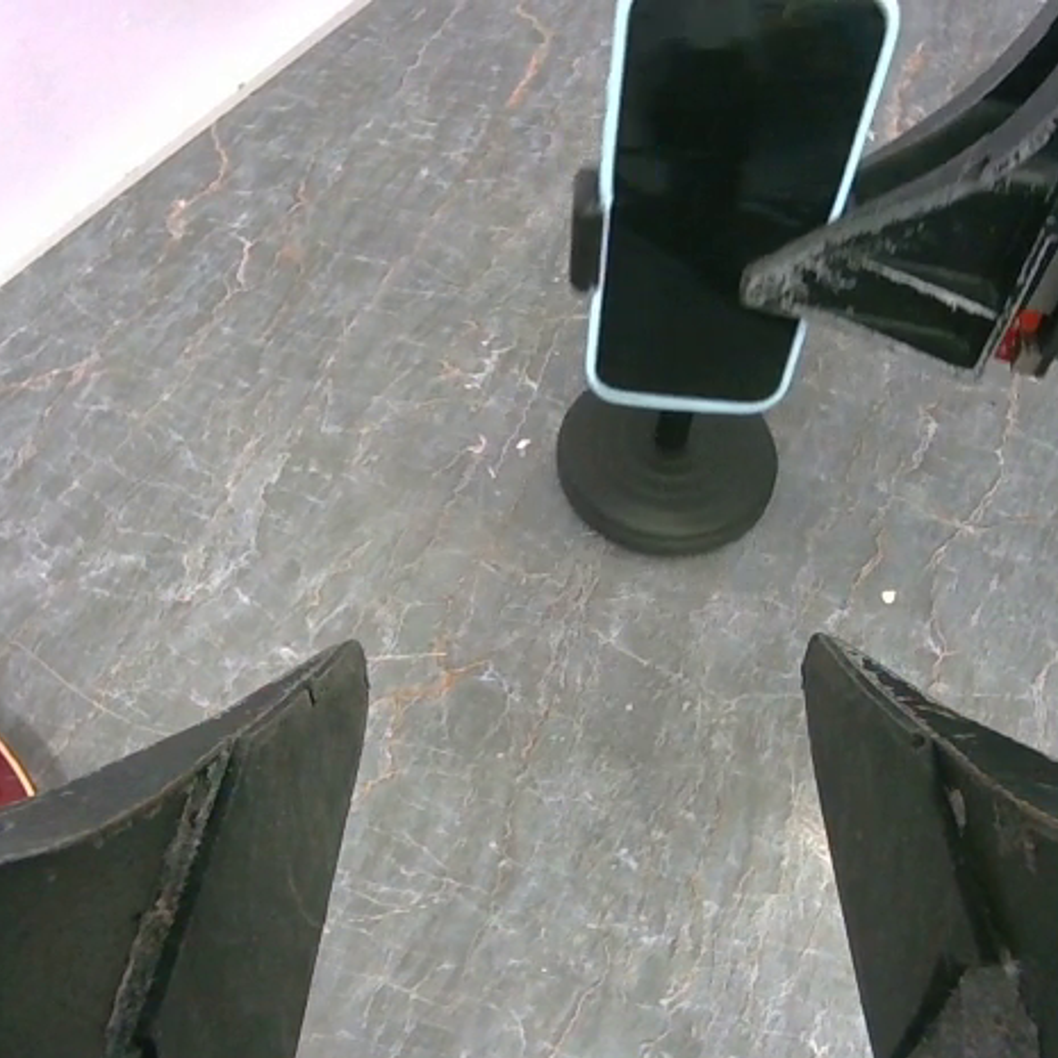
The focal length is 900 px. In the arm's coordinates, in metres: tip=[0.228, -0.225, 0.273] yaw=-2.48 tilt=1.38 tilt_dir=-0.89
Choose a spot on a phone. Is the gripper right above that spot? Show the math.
Phone: pixel (731, 192)
Where the gripper would land: (647, 887)
Offset right in the picture ≈ 0.039 m
Offset up in the picture ≈ 0.174 m
Picture right, in the arm's axes = (cos(yaw), sin(yaw)) = (cos(-2.48), sin(-2.48)) = (-0.789, -0.614)
Picture up, in the arm's axes = (-sin(yaw), cos(yaw)) = (0.614, -0.789)
Move = offset right * picture right + offset up * picture up = 0.039 * (-0.789, -0.614) + 0.174 * (0.614, -0.789) = (0.076, -0.161) m
Target = tip + move = (0.228, -0.225) + (0.076, -0.161) = (0.304, -0.386) m
Distance to move = sqrt(0.076^2 + (-0.161)^2) = 0.178 m
Lined up (within 0.02 m)? 0.178 >= 0.02, so no
